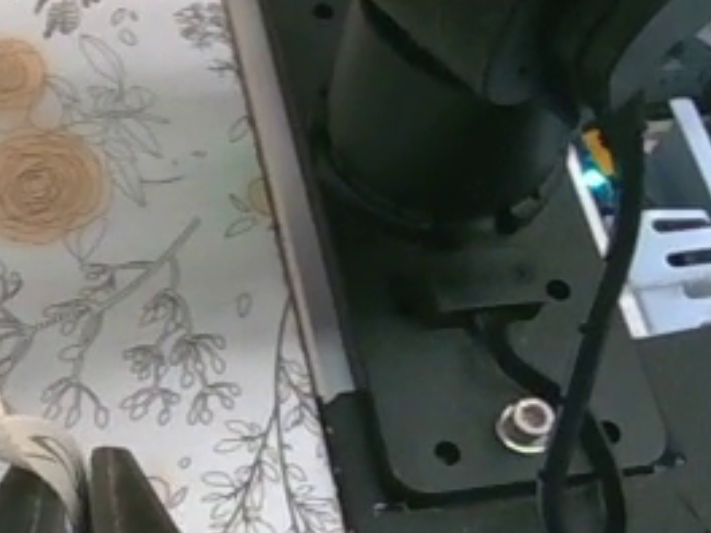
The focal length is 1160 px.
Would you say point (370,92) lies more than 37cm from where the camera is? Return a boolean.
False

